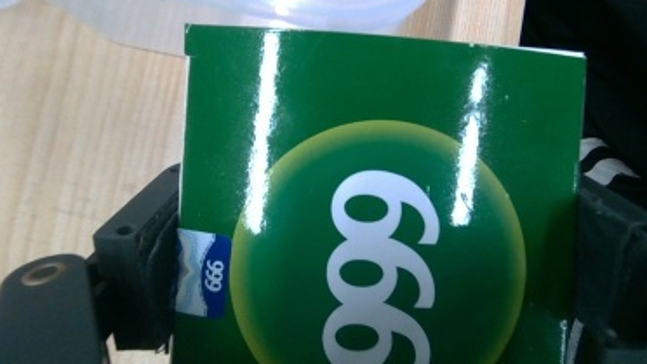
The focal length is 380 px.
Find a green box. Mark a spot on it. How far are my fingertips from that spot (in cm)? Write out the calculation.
Where the fingertips would meet: pixel (355, 180), depth ~ 11.4 cm
Green box: pixel (378, 202), depth ~ 7.2 cm
Ahead = object depth - fingertip depth = 7.2 - 11.4 = -4.2 cm
Right of the fingertips ~ 0.1 cm
Down from the fingertips ~ 0.2 cm
Straight-line distance = sqrt(ahead**2 + right**2 + down**2) = sqrt((-4.2)**2 + 0.1**2 + 0.2**2) = 4.2 cm
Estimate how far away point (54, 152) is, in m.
0.21
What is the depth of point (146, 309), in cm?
6.7
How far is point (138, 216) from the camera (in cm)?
6.9
